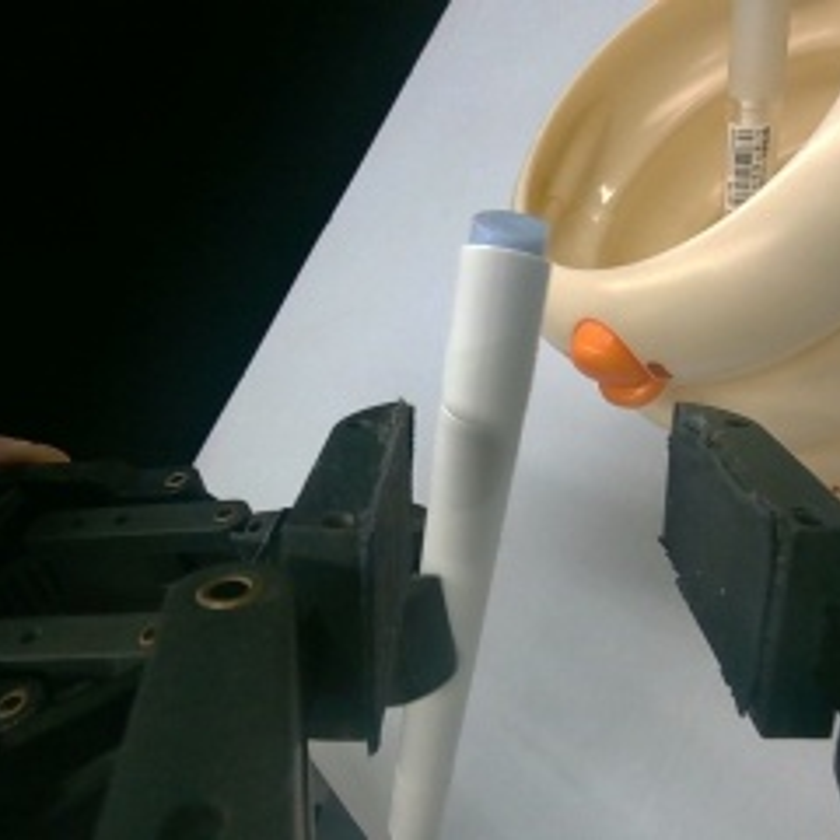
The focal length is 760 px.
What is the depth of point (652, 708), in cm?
20.6
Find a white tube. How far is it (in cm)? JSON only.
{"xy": [505, 253], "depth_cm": 9.9}
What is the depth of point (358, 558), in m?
0.07
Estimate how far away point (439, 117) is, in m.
0.47
